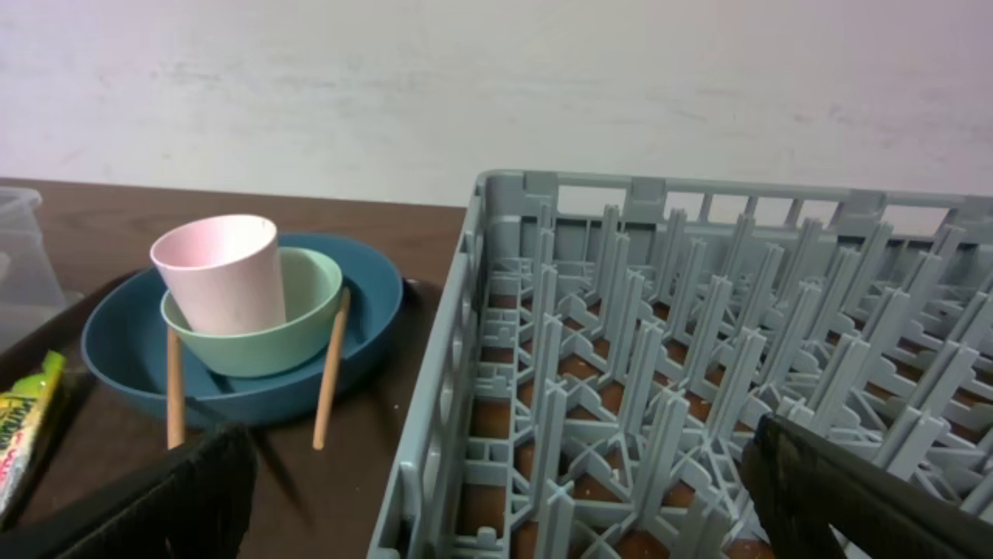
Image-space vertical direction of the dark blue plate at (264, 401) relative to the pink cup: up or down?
down
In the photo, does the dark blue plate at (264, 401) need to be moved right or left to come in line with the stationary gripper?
right
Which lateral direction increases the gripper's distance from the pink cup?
right
